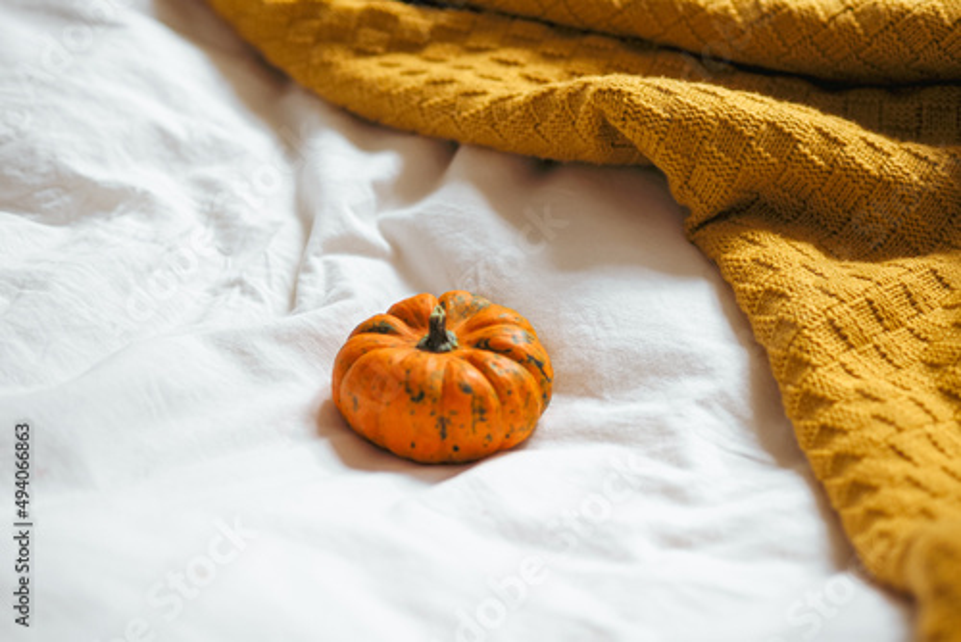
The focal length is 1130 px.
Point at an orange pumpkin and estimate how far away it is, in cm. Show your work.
Position in the image: (443, 379)
Edge pixels: (333, 381), (552, 375)
Span in the image = √((552 − 333)² + (381 − 375)²) = 219 px
Real span ≈ 9.0 cm
Distance = focal length × real span / span in the image = 1130 × 9.0 / 219 = 46.4 cm
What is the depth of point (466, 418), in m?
0.454
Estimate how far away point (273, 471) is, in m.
0.447
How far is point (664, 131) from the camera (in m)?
0.506
